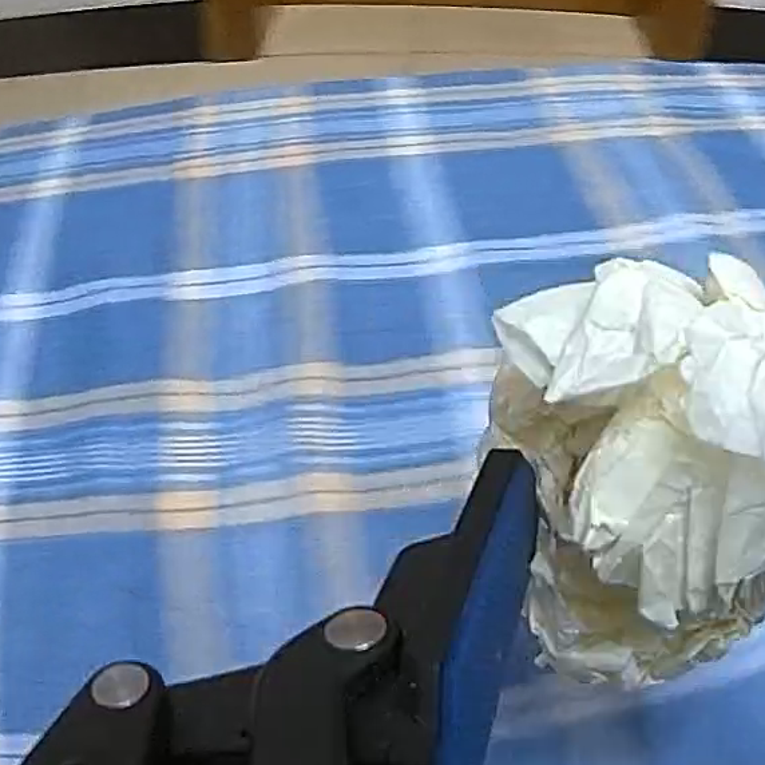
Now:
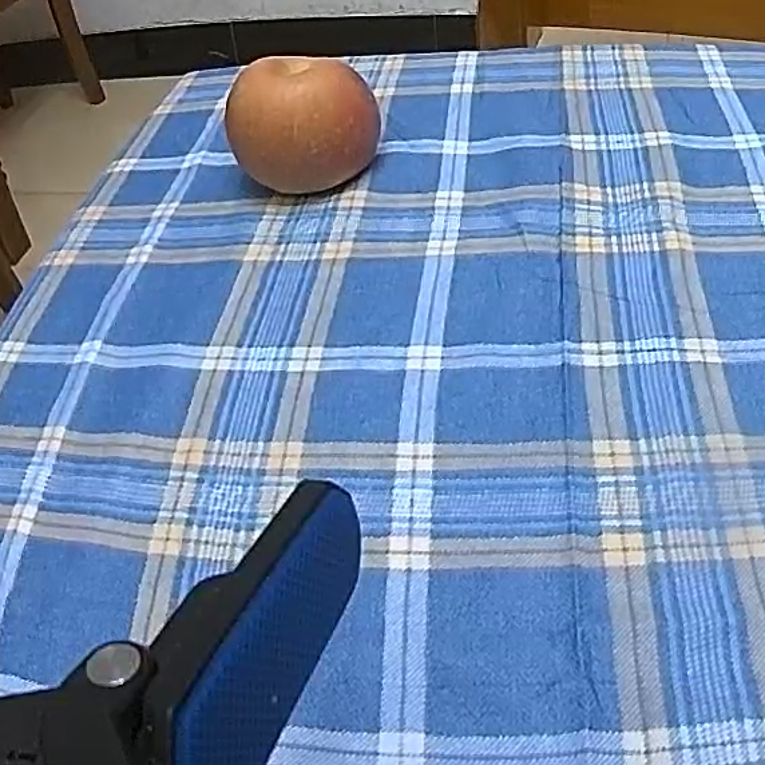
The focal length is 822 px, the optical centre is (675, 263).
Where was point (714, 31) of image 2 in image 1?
out of view
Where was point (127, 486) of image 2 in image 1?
out of view
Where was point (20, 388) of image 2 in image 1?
out of view
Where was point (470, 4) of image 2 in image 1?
out of view
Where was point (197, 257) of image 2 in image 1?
out of view
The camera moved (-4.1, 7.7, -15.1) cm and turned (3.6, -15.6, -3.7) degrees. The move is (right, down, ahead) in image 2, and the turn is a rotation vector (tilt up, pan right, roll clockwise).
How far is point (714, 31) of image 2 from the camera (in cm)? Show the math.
Match in image 1: out of view, so can't triangulate
Estimated depth ≈ 186.3 cm
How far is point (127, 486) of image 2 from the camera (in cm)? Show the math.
Match in image 1: out of view, so can't triangulate
Estimated depth ≈ 23.3 cm
